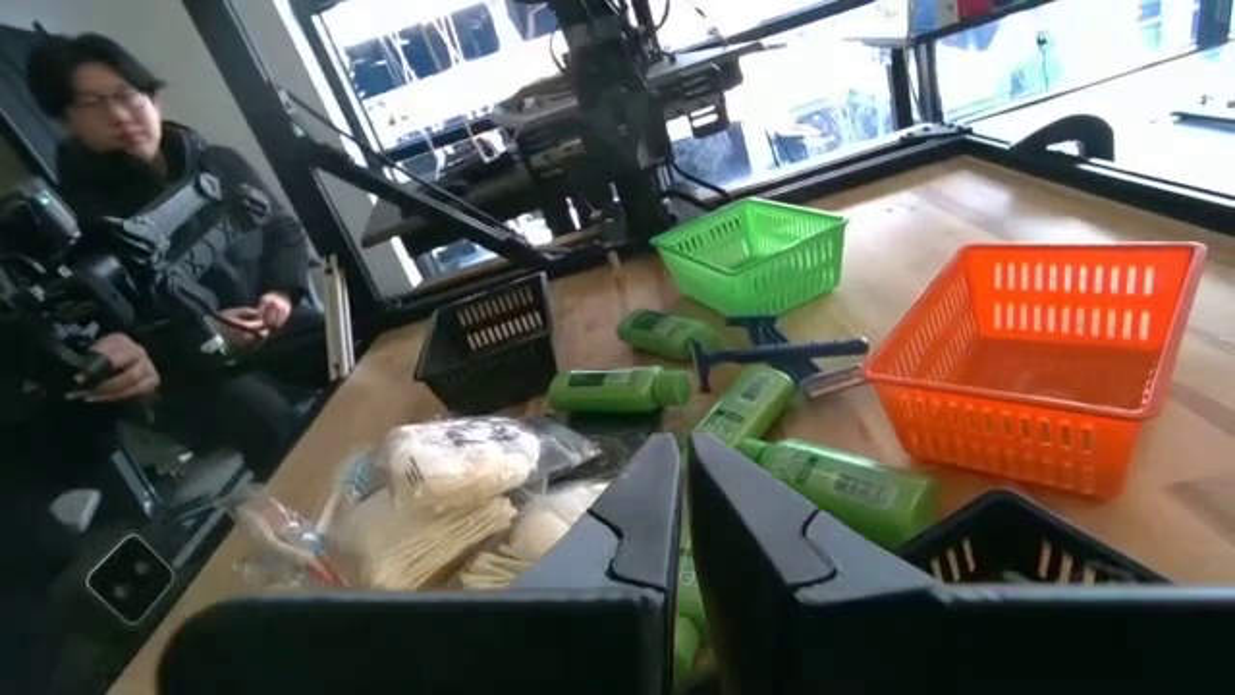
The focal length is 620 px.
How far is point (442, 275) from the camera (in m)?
0.836
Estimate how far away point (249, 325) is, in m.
0.802
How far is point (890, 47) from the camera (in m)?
2.314
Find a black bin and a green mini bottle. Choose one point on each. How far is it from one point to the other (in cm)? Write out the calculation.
Black bin: pixel (487, 367), depth ≈ 46.9 cm
Green mini bottle: pixel (753, 404), depth ≈ 35.8 cm
Offset across the image ≈ 17.9 cm
Depth offset = 46.9 - 35.8 = 11.1 cm
Straight-line distance = √(offset across the image² + depth offset²) = √(17.9² + 11.1²) = 21.1 cm
